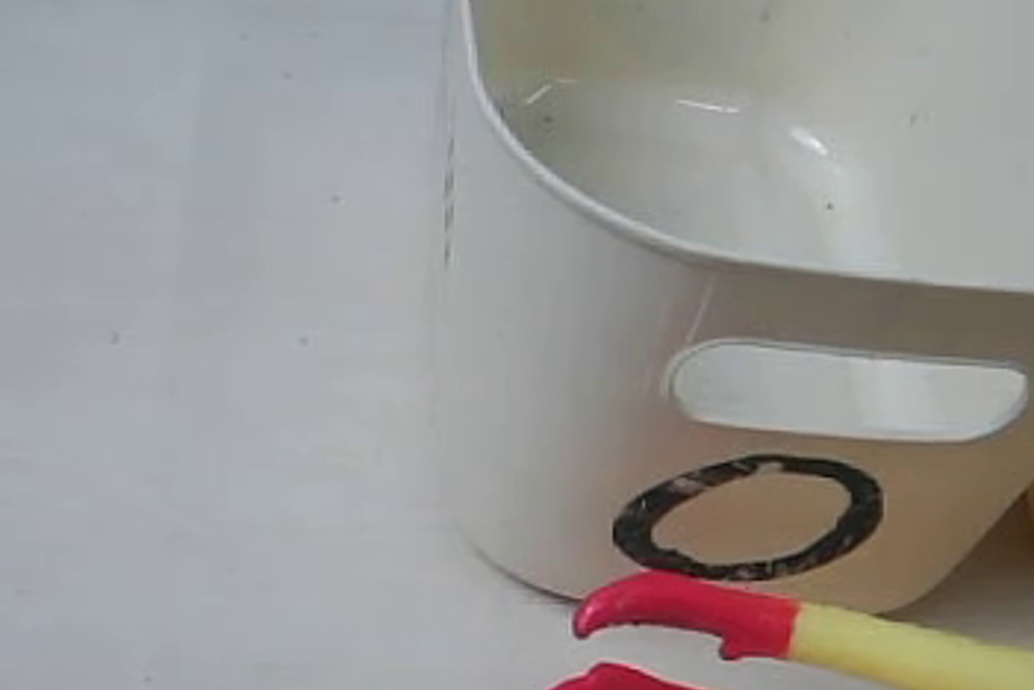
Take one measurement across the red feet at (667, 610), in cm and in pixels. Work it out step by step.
True span ≈ 4.4 cm
Opposite edges: (587, 598), (791, 630)
Span in pixels = sqrt((791 - 587)^2 + (630 - 598)^2) = 206 px
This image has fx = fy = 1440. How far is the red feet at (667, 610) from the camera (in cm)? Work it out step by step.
Depth = focal length * true span / span in pixels = 1440 * 4.4 / 206 = 30.8 cm
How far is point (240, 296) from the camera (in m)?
0.446
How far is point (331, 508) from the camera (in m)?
0.405
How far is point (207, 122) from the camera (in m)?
0.489
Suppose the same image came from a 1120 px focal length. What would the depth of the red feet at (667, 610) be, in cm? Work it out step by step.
Depth = focal length * true span / span in pixels = 1120 * 4.4 / 206 = 23.9 cm
